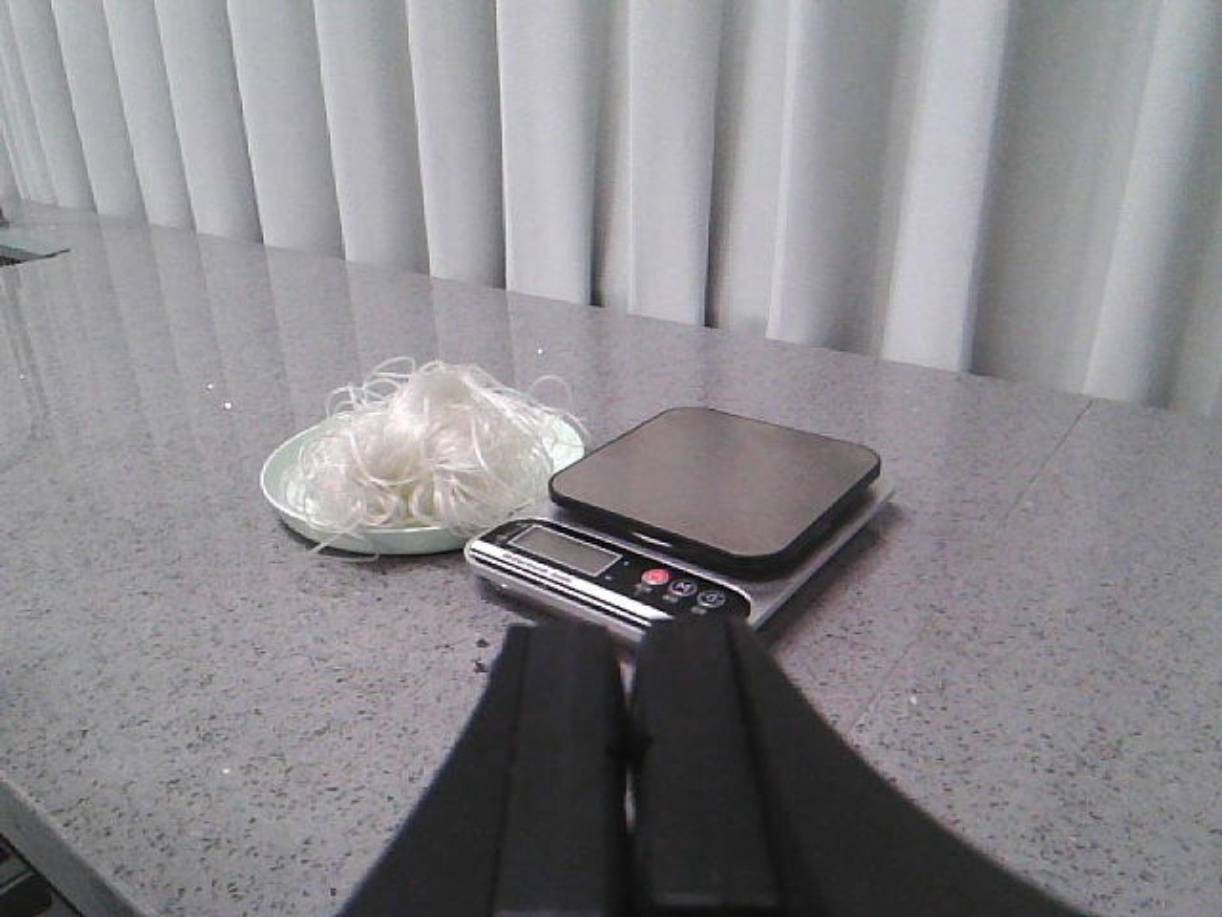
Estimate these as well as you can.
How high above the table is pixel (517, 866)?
It's 0.193 m up.

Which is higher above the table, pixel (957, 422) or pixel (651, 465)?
Pixel (651, 465) is higher.

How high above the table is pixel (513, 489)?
It's 0.033 m up.

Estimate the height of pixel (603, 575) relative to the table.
It's 0.023 m up.

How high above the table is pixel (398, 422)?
Its height is 0.069 m.

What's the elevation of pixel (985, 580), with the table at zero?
Its height is 0.000 m.

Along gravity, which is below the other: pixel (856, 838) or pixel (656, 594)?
It's pixel (656, 594).

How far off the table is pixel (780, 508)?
It's 0.037 m up.

